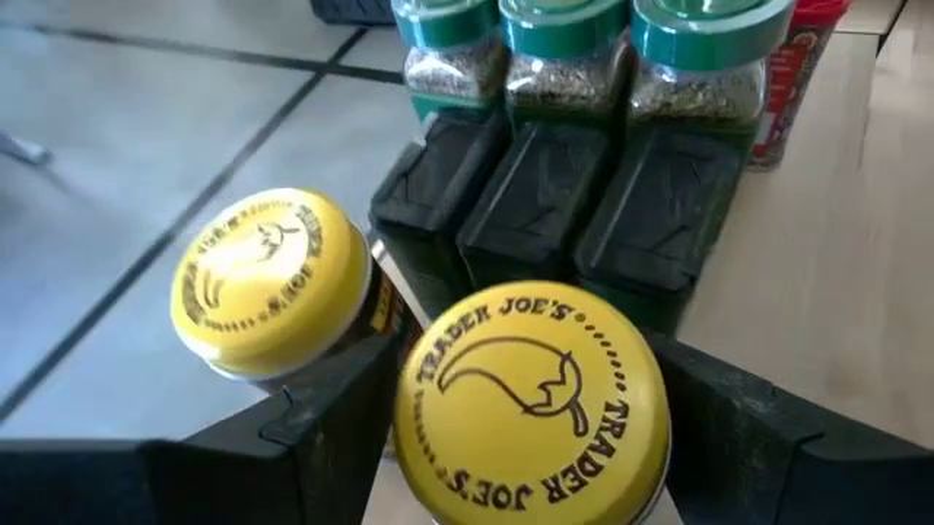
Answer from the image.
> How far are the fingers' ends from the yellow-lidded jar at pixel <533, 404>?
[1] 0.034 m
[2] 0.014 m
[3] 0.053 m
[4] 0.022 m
1
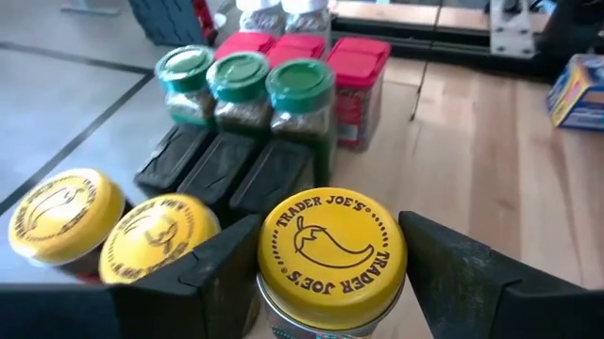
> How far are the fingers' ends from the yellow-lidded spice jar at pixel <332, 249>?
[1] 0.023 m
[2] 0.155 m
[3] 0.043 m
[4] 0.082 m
1
